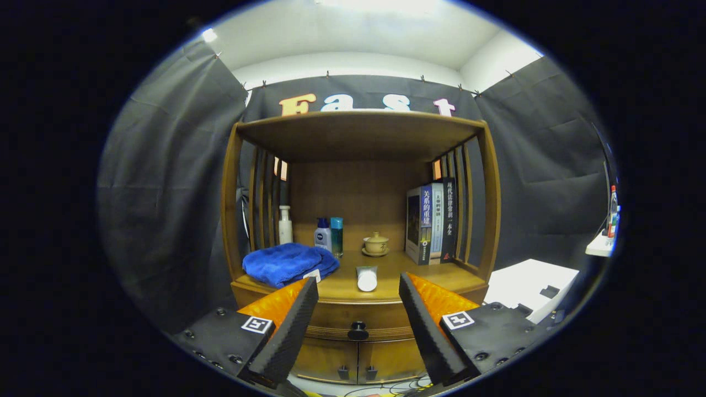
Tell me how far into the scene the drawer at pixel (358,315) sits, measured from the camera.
about 28.2cm
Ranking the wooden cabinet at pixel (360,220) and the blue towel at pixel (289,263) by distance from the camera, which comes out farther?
the wooden cabinet
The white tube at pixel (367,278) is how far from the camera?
about 34.1cm
